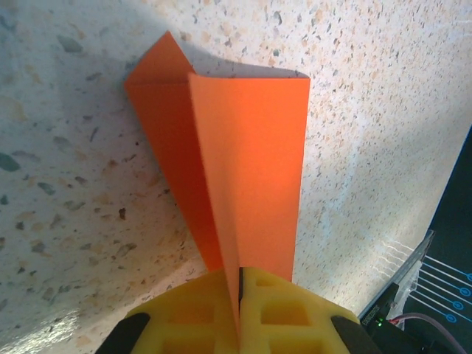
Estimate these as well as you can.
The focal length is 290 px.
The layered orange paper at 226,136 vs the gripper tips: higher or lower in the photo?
higher
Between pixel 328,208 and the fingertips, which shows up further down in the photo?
the fingertips
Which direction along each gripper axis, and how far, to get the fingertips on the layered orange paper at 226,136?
left: 0.4 centimeters / up: 4.3 centimeters / forward: 1.8 centimeters
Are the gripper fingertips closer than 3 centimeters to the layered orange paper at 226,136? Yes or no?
no
